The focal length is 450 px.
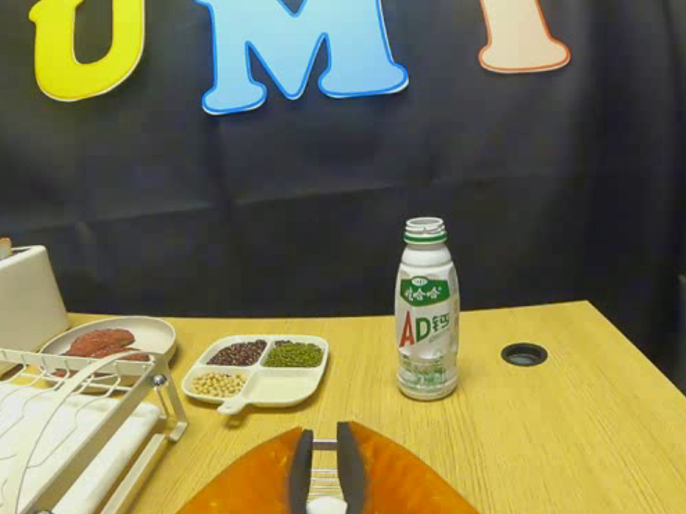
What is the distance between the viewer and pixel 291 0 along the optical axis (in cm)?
67.4

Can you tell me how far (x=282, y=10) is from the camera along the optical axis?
0.680 m

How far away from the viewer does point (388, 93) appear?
70.7 centimetres

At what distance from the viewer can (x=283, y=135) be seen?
2.420 feet

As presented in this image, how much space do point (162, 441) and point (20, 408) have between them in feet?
0.662

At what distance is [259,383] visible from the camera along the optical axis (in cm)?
47.8

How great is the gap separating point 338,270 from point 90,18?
0.768 metres

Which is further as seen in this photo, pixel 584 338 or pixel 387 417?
pixel 584 338

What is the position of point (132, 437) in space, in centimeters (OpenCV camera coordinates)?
(-19.0, 18.9, 35.1)

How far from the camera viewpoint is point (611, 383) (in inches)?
16.20

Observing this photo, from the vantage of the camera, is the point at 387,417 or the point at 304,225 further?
the point at 304,225

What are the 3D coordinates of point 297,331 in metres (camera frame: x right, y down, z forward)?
(-0.066, 0.125, 0.652)

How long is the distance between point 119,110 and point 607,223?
92.5 cm

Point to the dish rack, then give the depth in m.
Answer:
[0, 428], 0.350 m

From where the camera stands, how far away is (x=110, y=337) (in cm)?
59.5

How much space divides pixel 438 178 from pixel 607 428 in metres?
0.523

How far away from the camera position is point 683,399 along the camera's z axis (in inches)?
13.61

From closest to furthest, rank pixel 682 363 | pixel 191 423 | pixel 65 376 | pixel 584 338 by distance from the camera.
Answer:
pixel 191 423, pixel 65 376, pixel 584 338, pixel 682 363
